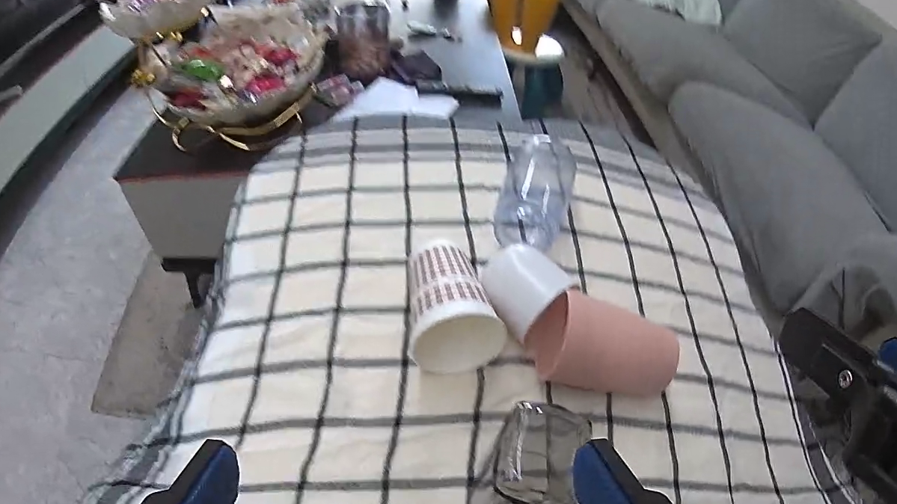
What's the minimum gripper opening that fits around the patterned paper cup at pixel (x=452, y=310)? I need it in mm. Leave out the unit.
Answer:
60
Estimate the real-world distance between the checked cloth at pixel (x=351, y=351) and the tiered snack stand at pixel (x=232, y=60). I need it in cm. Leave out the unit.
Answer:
60.3
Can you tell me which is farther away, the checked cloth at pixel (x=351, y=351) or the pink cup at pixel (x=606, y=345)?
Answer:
checked cloth
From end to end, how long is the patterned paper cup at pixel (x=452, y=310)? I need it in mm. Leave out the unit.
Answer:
105
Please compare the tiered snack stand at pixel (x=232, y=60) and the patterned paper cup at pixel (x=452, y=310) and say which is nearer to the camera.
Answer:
patterned paper cup
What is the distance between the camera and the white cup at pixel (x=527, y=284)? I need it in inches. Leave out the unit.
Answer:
13.4
